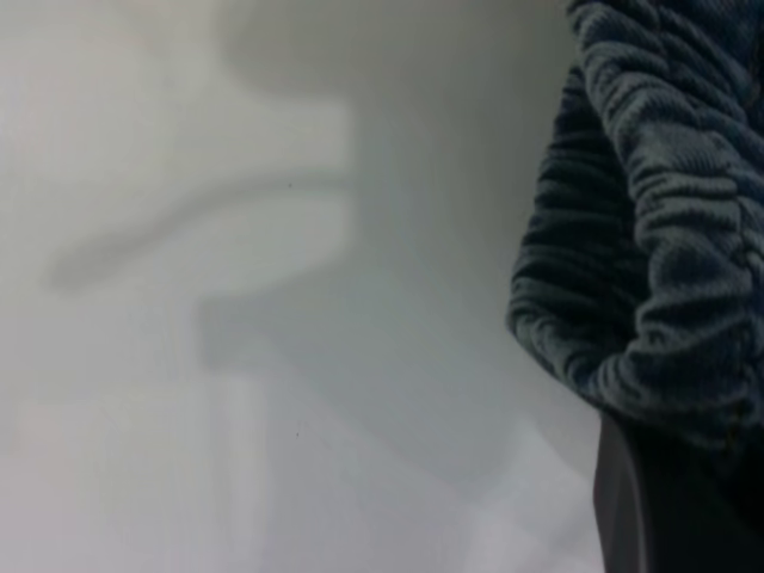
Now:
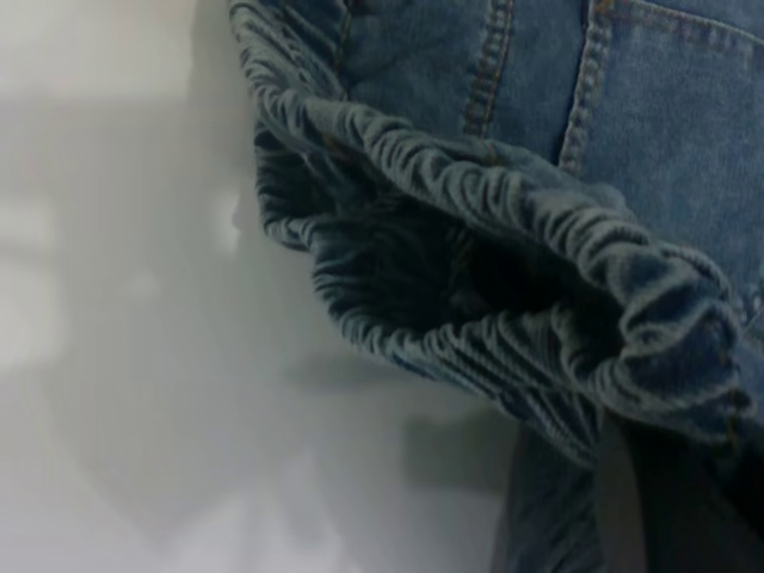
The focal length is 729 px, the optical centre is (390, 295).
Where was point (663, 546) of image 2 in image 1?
on the gripper
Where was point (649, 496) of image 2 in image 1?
on the gripper
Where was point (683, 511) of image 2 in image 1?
on the gripper
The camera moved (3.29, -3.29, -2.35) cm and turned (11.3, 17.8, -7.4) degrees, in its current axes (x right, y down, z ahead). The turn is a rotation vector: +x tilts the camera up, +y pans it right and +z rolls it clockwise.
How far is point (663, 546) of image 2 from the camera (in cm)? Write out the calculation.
Same point in image 1: it moves with the camera, so can't triangulate
Depth by eye ≈ 8.6 cm
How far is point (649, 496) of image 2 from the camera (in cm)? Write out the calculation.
Same point in image 1: it moves with the camera, so can't triangulate
Depth by eye ≈ 9.7 cm
